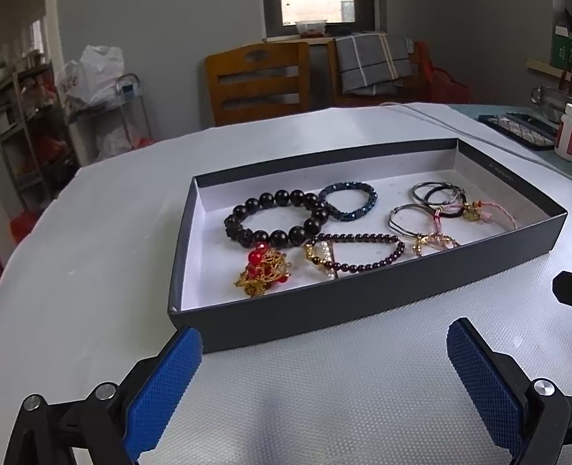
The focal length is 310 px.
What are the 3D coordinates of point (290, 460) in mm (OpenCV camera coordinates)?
(-2, 107, 116)

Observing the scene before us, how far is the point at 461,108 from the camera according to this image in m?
0.556

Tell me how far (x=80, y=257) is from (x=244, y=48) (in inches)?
42.46

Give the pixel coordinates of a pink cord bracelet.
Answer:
(490, 212)

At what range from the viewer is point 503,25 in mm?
733

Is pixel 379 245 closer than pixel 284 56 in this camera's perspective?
Yes

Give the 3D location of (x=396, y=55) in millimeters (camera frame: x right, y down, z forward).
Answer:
(412, -704, 1003)

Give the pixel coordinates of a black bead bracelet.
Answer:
(276, 222)

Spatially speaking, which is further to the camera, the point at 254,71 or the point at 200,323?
the point at 254,71

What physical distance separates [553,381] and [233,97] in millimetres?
1259

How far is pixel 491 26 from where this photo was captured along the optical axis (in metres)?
0.796

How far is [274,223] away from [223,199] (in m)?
0.063

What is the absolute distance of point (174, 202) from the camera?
13.32 inches

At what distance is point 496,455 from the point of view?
0.092 m

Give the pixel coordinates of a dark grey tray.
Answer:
[365, 294]

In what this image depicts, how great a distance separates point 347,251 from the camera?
22.8cm

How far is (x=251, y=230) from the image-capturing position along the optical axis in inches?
10.53

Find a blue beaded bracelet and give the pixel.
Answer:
[348,202]

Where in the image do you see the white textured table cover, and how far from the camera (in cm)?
(351, 434), 12.3 cm

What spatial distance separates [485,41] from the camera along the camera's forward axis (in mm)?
860

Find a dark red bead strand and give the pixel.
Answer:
(360,254)

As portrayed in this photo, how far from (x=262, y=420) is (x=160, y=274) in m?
0.151

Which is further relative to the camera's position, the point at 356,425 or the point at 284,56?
the point at 284,56
